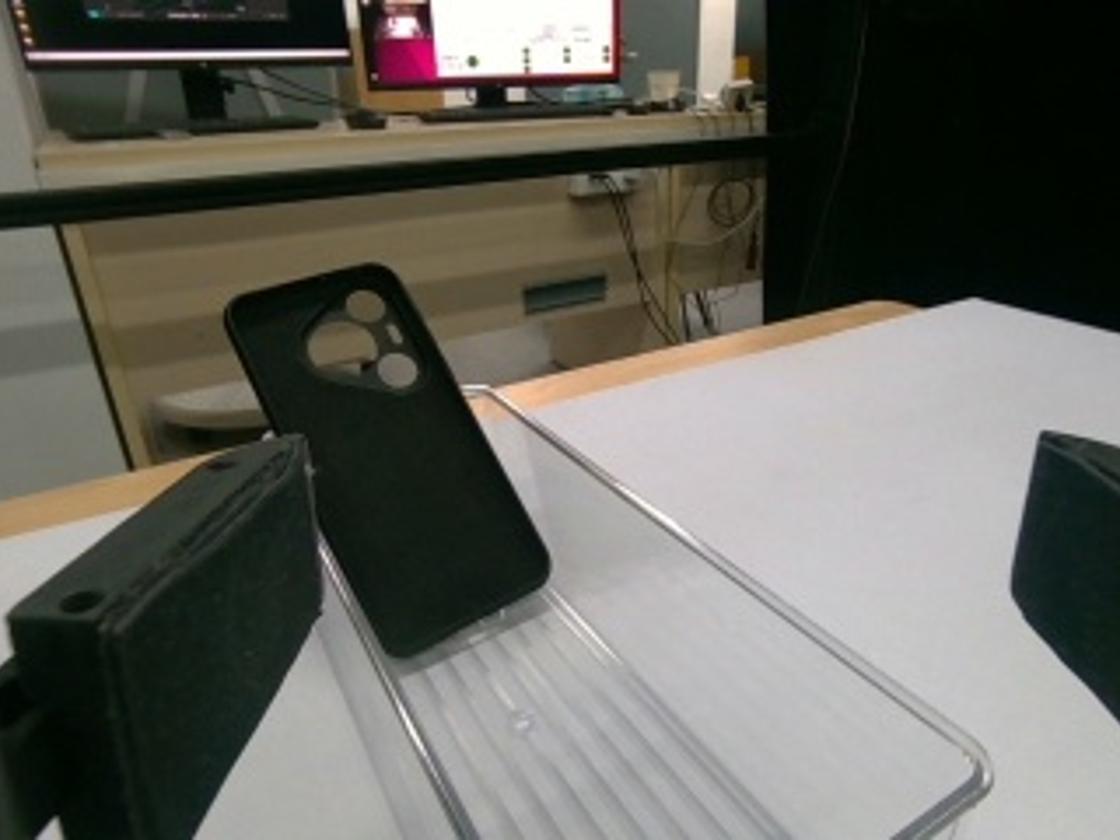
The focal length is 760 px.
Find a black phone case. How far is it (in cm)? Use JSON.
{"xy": [425, 516], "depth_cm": 31.0}
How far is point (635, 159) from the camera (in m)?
1.28
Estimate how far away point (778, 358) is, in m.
0.58
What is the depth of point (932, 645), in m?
0.29
